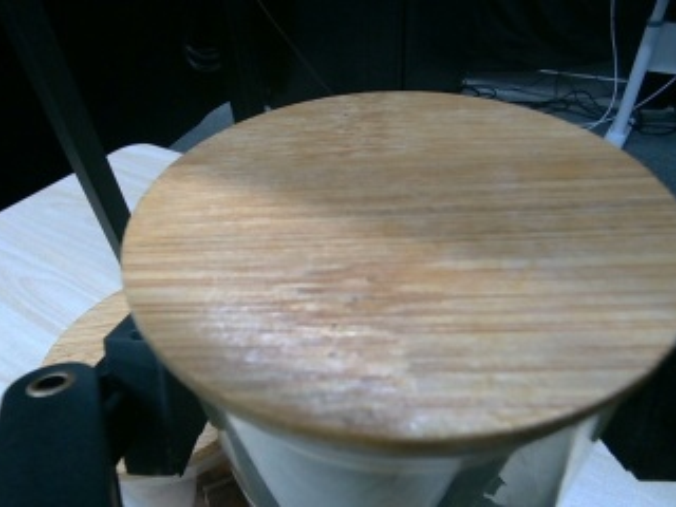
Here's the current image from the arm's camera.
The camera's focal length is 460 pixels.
Input: What's the range from the camera to the point at (489, 404) (cm)? Number only.
Output: 4.6
Input: The point at (24, 345) is how far from the point at (489, 404) (cm)? Number only.
Output: 30.5
Input: Estimate the real-world distance between the point at (529, 28) and the point at (178, 448). I need it in cm. Number only.
Output: 206.1
Input: Give me the depth of the point at (24, 345). I need it in cm. Number only.
Output: 27.2
Input: Report the depth value at the point at (596, 22). I need it in cm. Number only.
Output: 160.1
Input: The point at (341, 231): less than 9 cm from camera?
Output: yes
